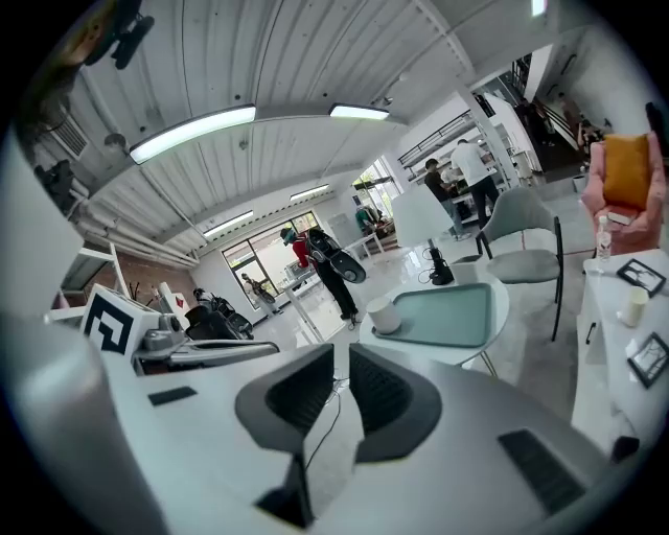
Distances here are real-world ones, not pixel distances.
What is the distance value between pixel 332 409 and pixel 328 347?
4.100ft

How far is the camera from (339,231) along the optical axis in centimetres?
467.3

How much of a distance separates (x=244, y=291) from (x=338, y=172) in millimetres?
4206

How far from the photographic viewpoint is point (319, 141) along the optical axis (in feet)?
8.164

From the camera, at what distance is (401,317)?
48.2 centimetres

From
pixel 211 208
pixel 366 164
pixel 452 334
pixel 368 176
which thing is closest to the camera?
pixel 452 334

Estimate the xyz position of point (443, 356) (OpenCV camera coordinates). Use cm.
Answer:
(22.2, 19.3, 27.3)

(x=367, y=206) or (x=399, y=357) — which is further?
(x=367, y=206)

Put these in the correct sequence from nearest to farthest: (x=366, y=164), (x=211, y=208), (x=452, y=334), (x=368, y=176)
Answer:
(x=452, y=334)
(x=211, y=208)
(x=366, y=164)
(x=368, y=176)

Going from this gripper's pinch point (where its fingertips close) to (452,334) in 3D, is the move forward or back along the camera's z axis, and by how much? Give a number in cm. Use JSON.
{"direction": "forward", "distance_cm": 19.9}

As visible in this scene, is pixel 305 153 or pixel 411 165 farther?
pixel 411 165

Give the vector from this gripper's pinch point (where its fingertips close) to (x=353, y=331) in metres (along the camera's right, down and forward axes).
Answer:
(0.184, 0.742, 1.714)

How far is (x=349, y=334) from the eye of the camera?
1802 mm

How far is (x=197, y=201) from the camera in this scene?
2.124 m

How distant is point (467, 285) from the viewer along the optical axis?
1.349 ft

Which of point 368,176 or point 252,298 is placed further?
point 368,176

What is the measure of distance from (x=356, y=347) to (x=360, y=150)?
452.8 centimetres

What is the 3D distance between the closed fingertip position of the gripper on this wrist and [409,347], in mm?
343

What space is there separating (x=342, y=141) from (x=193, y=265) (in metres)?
4.896

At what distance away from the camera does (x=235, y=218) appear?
9.377ft

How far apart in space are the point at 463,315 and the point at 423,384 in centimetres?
41.3

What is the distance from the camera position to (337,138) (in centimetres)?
260.3

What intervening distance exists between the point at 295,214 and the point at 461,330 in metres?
4.955

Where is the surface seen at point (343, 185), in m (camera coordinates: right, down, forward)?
(0.130, -2.520, 4.615)

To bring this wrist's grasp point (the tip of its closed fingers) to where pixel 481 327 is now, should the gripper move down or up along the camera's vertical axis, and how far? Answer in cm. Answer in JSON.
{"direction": "down", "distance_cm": 8.6}

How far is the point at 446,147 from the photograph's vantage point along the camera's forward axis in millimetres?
2495

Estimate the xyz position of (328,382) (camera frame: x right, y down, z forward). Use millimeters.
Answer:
(-7, 79, 93)
